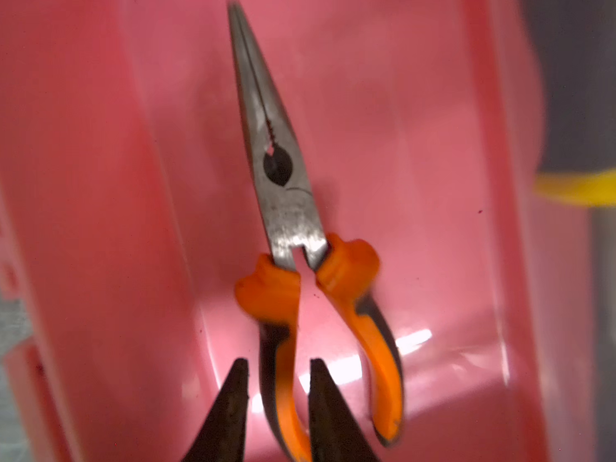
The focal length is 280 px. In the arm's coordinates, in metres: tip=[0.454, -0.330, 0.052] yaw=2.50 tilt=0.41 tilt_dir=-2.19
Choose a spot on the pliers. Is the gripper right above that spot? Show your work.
Pliers: at (281, 178)
Where the gripper would land: (274, 380)
Gap right in the image ≈ 0.003 m
Gap up in the image ≈ 0.063 m
Image right, in the arm's axes = (cos(yaw), sin(yaw)) = (cos(2.50), sin(2.50)) = (-0.801, 0.598)
Image up, in the arm's axes = (-sin(yaw), cos(yaw)) = (-0.598, -0.801)
Move = gap right · image right + gap up · image up = 0.003 · (-0.801, 0.598) + 0.063 · (-0.598, -0.801) = (-0.040, -0.049) m
Goal = tip + move = (0.454, -0.330) + (-0.040, -0.049) = (0.414, -0.379) m
Length of the move = √((-0.040)² + (-0.049)²) = 0.063 m
Lined up (within 0.02 m)? 0.063 ≥ 0.02, so no
